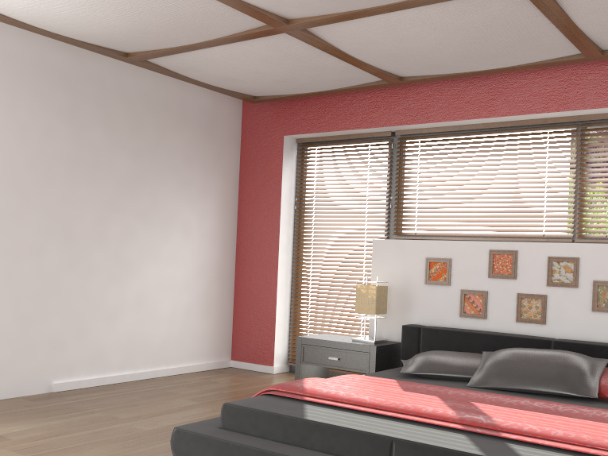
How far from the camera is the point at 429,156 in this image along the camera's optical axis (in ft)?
18.7

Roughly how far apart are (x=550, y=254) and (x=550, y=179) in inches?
25.8

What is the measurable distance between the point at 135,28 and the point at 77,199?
146 centimetres

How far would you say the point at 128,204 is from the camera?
5.46 m

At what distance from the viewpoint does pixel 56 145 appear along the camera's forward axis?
494 cm

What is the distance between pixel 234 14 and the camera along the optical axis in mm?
4017

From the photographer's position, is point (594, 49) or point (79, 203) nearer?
point (594, 49)

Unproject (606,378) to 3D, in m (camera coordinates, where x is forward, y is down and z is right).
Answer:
(3.90, 0.84, 1.68)

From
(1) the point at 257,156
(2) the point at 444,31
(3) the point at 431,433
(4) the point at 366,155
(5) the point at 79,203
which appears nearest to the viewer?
(3) the point at 431,433

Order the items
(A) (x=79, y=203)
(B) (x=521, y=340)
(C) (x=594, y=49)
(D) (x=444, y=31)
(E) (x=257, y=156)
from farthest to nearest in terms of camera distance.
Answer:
(E) (x=257, y=156) > (A) (x=79, y=203) > (B) (x=521, y=340) > (C) (x=594, y=49) > (D) (x=444, y=31)

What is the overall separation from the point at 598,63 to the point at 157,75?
3.28m

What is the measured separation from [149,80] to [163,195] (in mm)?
919

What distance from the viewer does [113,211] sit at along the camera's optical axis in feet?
17.5

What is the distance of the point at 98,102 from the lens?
5233 millimetres

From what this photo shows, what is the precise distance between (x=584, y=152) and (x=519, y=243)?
80cm

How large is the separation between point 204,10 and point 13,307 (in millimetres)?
2335

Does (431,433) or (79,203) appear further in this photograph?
(79,203)

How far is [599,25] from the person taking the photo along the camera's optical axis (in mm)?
3897

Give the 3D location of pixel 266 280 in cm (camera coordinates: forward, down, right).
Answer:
(627, 46, -33)

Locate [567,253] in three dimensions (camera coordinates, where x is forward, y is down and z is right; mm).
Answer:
(4686, 172, 1746)

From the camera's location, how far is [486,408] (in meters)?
3.21

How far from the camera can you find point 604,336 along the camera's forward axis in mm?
4515

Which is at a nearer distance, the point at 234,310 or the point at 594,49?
the point at 594,49
